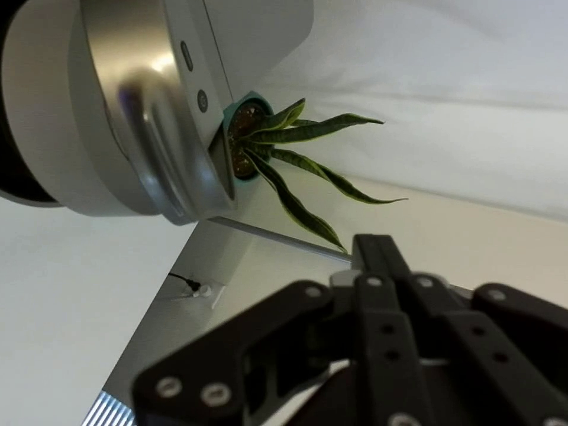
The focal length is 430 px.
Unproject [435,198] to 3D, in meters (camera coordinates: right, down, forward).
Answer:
(0.408, -0.039, 1.152)

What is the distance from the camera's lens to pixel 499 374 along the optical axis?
0.265ft

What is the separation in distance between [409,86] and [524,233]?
1.614 ft

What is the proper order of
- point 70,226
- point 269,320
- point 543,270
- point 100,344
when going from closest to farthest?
point 269,320 → point 70,226 → point 100,344 → point 543,270

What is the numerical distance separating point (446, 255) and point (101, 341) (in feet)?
2.64

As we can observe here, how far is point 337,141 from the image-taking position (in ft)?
3.70

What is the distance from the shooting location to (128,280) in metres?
0.67

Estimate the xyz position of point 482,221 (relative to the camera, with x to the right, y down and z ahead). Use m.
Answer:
(0.507, 0.022, 1.092)

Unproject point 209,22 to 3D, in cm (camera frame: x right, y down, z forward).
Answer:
(-4.2, -10.9, 25.0)

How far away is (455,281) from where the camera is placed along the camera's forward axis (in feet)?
3.43

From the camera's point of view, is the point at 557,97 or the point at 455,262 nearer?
the point at 557,97

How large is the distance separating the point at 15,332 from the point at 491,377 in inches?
23.57

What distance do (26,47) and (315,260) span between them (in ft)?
3.29

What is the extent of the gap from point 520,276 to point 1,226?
102.5 centimetres

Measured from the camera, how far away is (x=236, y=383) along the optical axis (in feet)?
0.29

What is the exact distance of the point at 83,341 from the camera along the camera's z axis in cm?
63.0

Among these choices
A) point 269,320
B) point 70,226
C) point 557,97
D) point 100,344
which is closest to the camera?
point 269,320

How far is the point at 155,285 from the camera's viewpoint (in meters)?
0.72

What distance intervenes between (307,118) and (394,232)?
0.38 meters

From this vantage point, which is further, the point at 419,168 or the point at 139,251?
the point at 419,168

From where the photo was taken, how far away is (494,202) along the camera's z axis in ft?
3.52

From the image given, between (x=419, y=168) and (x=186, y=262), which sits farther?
(x=186, y=262)

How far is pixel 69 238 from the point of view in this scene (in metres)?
0.57
